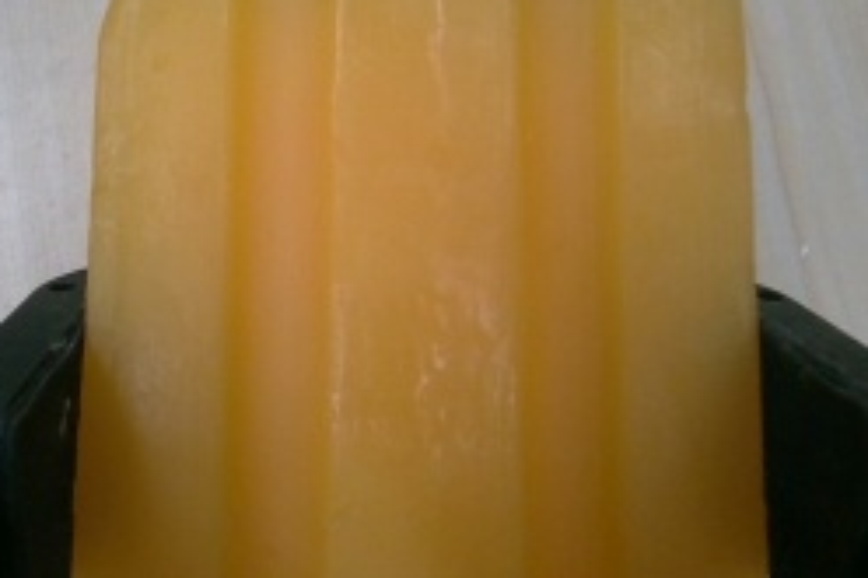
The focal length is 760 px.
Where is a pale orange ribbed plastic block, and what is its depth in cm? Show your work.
Location: (418, 289)
Opposite edges: (89, 264), (750, 264)
Span in the image = 750 - 89 = 661 px
Real span ~ 6.7 cm
Distance = focal length * real span / span in the image = 760 * 6.7 / 661 = 7.7 cm
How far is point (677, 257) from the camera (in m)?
0.07
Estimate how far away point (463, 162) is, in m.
0.07
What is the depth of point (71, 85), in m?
0.21
